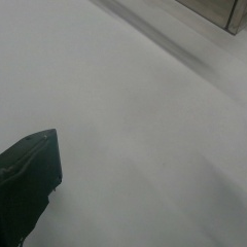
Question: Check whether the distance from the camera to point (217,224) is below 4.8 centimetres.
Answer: No

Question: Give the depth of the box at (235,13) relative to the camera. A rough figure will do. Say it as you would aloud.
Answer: Twelve centimetres

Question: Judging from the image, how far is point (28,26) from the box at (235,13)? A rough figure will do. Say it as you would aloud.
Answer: Sixteen centimetres

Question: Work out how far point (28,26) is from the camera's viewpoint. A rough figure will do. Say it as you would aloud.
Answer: Nineteen centimetres

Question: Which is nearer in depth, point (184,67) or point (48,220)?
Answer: Point (48,220)

